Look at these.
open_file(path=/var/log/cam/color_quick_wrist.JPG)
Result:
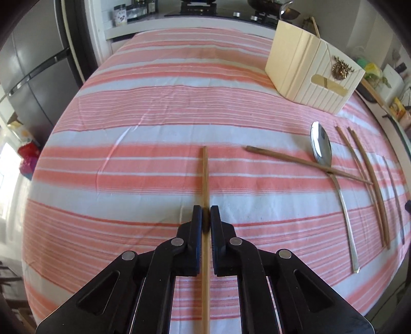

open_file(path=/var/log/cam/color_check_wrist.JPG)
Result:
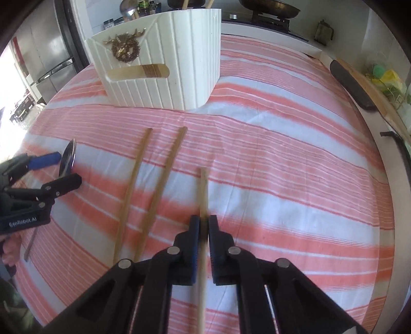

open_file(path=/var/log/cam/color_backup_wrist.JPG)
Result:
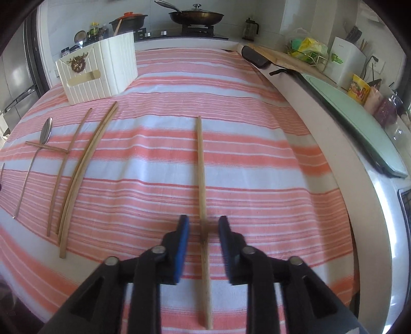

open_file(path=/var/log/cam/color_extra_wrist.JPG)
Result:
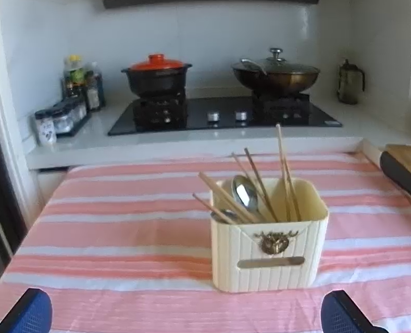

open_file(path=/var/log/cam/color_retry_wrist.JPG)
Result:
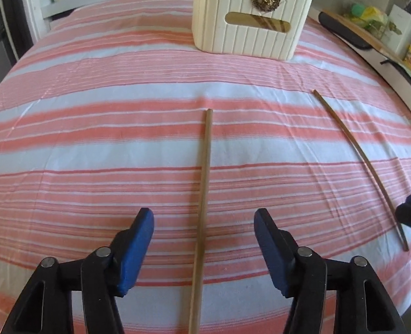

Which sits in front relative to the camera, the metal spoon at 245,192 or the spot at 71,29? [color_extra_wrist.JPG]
metal spoon at 245,192
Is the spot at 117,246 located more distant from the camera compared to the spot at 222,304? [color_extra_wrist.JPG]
Yes.
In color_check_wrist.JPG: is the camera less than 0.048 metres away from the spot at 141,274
No.
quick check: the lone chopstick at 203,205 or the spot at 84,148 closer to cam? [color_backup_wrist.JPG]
lone chopstick at 203,205
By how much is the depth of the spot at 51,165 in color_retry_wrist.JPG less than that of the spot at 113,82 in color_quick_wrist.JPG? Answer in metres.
0.076
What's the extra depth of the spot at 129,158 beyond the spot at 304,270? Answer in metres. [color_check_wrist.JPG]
0.056
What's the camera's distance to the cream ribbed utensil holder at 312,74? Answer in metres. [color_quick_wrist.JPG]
0.165
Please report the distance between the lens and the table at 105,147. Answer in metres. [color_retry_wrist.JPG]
0.151
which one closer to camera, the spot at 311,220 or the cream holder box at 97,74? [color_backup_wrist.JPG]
spot at 311,220
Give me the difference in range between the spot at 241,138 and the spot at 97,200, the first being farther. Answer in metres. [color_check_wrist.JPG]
0.029
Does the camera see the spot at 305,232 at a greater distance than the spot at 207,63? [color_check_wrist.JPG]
No.
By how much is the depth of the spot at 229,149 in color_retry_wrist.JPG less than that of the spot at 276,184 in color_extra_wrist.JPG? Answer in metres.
0.349
